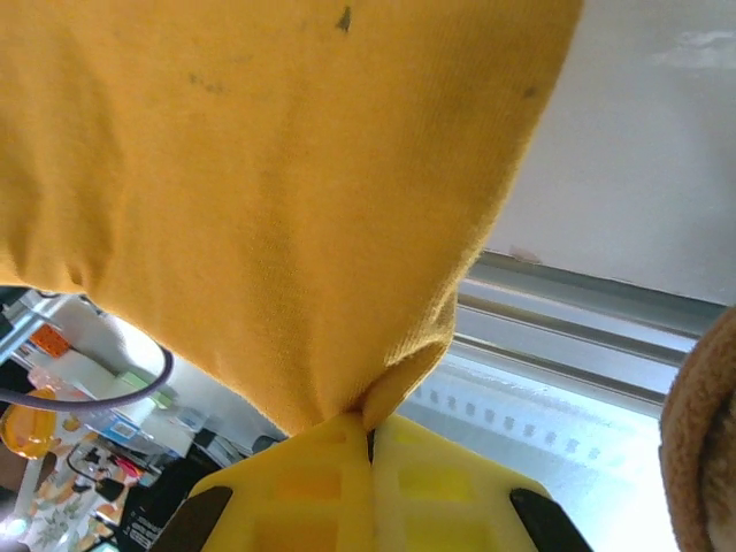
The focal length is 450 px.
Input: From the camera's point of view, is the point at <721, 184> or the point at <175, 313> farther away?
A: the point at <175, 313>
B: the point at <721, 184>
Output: A: the point at <175, 313>
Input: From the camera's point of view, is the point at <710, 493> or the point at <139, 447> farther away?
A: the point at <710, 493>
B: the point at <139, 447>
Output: B: the point at <139, 447>
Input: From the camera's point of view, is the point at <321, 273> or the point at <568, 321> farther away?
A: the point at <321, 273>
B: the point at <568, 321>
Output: B: the point at <568, 321>
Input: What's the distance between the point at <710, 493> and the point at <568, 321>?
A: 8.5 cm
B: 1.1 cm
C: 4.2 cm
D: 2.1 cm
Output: A: 8.5 cm
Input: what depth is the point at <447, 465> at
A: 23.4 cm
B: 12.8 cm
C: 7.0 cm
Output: C: 7.0 cm
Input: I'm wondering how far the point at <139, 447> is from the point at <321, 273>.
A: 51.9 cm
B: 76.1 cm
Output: B: 76.1 cm
